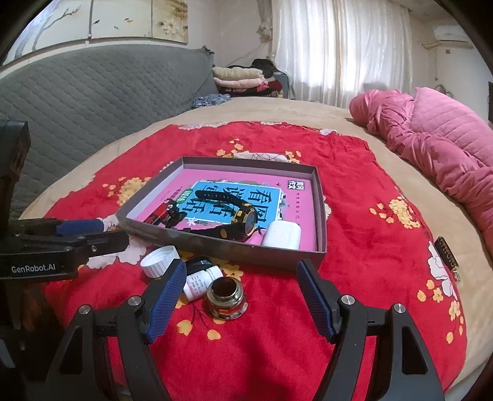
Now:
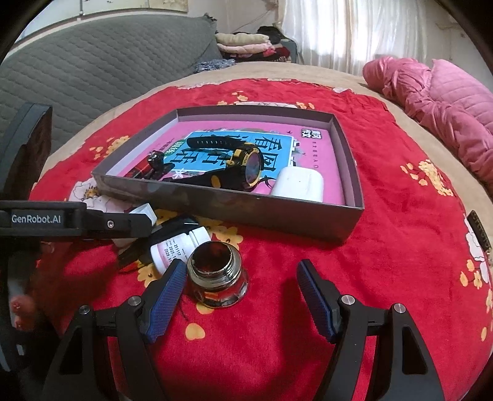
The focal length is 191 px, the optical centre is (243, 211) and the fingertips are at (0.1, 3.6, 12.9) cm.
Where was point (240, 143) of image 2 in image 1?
[240, 202]
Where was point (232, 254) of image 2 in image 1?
[237, 285]
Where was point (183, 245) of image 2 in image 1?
[204, 279]
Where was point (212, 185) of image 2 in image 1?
[221, 236]
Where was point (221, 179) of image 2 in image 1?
[228, 231]
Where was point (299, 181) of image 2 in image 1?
[282, 233]
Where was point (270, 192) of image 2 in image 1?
[261, 242]
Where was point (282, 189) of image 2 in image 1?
[270, 240]
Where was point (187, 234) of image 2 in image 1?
[205, 271]
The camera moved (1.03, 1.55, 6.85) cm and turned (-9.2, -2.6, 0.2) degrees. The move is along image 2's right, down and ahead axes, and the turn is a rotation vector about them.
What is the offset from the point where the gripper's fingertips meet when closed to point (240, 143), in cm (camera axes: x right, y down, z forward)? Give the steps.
In image 1: (240, 202)
Lens distortion: too large to triangulate
Depth ≈ 19.6 cm
Right of the camera ≈ -0.3 cm
Down from the camera ≈ -7.3 cm
From the fingertips = (right, down, depth) − fingertips = (-0.3, -7.3, 19.6) − (0.1, 3.6, 12.9) = (-0.4, -10.9, 6.7) cm
If I closed now, would that point be between the fingertips? no
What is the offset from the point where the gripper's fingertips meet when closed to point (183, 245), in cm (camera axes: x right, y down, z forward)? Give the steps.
In image 1: (204, 279)
Lens distortion: small
With the camera's turn undone = (204, 279) rotated by (9.2, 2.6, -0.2) degrees = (215, 246)
Shift in x = 215 − 183 = 32 px
Pixels from centre = 215 − 243 = -28 px
Depth = (focal length × move right − pixels from centre × move ahead) / shift = (191 × 1.03 − (-28) × 6.85) / 32 = (196.73 − (-191.8)) / 32 = 388.53 / 32 = 12.1 cm
Right of the camera ≈ -4.0 cm
Down from the camera ≈ 2.3 cm
From the fingertips = (right, down, depth) − fingertips = (-4.0, 2.3, 12.1) − (0.1, 3.6, 12.9) = (-4.1, -1.3, -0.8) cm
If I closed now, would that point be between the fingertips? maybe
